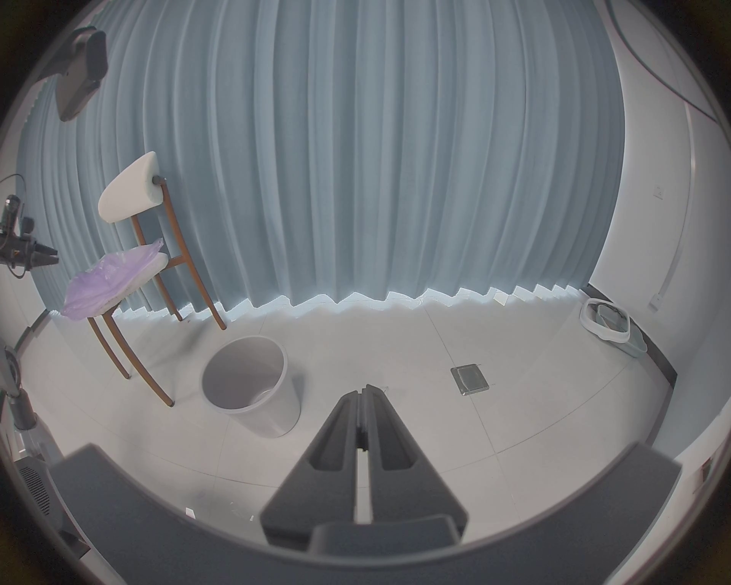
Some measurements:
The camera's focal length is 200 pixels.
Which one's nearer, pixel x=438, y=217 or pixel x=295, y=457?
pixel x=295, y=457
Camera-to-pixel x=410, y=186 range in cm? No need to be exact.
73
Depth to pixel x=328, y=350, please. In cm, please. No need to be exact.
75
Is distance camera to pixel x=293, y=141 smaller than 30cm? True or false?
False.
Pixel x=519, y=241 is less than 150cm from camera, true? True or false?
True.
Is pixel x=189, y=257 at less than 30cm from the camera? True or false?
False.
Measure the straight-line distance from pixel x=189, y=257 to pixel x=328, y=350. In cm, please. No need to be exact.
66
